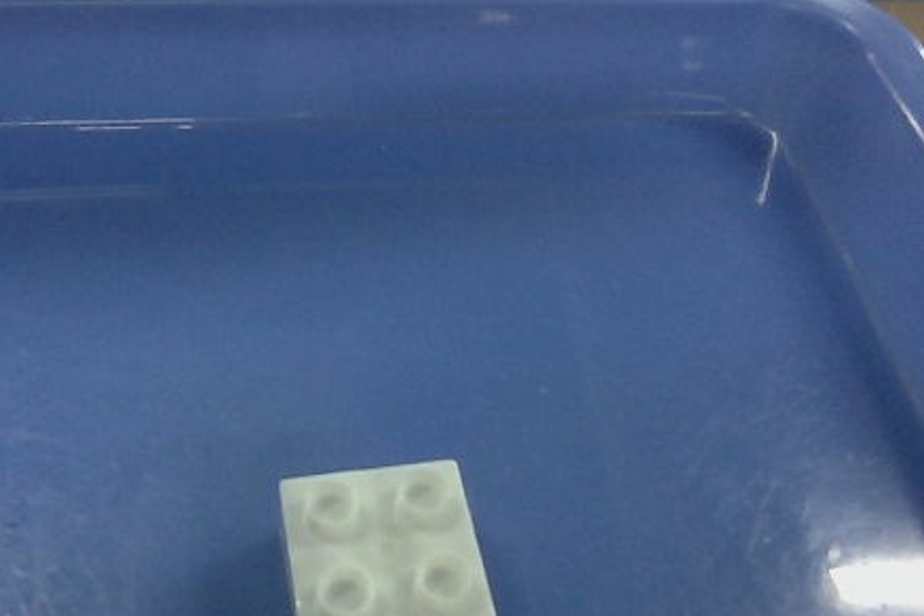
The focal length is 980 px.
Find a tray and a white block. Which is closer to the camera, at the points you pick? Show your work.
Tray: pixel (89, 256), depth ~ 22.6 cm
White block: pixel (380, 541), depth ~ 16.4 cm
Compare the depths: 16.4 < 22.6
Closer: white block
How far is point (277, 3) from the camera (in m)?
0.236
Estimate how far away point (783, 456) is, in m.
0.203
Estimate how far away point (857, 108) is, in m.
0.238
